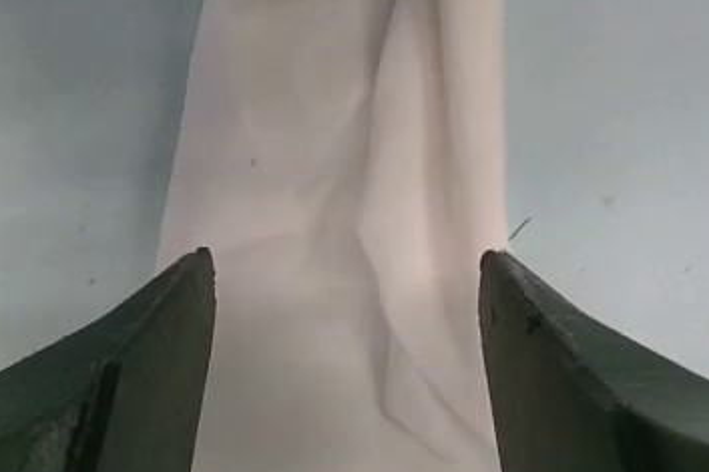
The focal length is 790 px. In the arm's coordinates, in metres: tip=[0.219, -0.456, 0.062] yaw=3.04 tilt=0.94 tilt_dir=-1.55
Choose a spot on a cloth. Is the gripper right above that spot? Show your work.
Cloth: at (340, 159)
Going straight down, the gripper lands at: (374, 262)
Error right in the image ≈ -0.009 m
Error up in the image ≈ 0.025 m
Image right, in the arm's axes = (cos(yaw), sin(yaw)) = (cos(3.04), sin(3.04)) = (-0.995, 0.101)
Image up, in the arm's axes = (-sin(yaw), cos(yaw)) = (-0.101, -0.995)
Move = error right · image right + error up · image up = -0.009 · (-0.995, 0.101) + 0.025 · (-0.101, -0.995) = (0.006, -0.026) m
New position = tip + move = (0.219, -0.456) + (0.006, -0.026) = (0.225, -0.482) m
Distance to move = √(0.006² + (-0.026)²) = 0.027 m
Lined up (within 0.02 m)? 0.027 ≥ 0.02, so no
